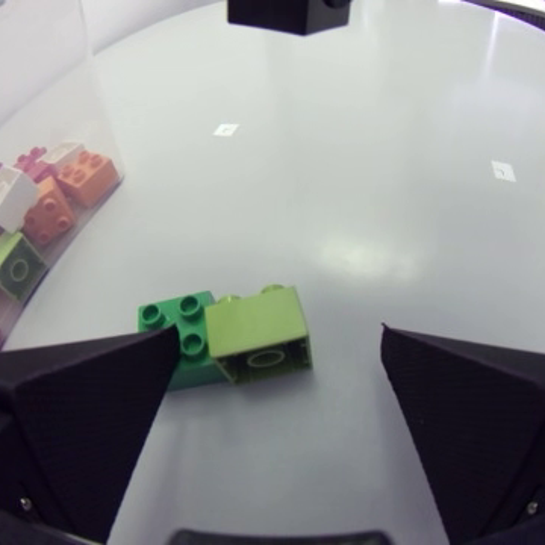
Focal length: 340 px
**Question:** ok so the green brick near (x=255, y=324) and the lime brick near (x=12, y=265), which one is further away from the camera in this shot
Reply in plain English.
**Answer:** Of the green brick near (x=255, y=324) and the lime brick near (x=12, y=265), the more remote from the camera is the lime brick.

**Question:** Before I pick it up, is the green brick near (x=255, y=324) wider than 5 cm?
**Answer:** no

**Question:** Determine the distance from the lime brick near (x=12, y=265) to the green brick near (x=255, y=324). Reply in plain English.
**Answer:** Going straight from the lime brick near (x=12, y=265) to the green brick near (x=255, y=324) covers 5.6 in.

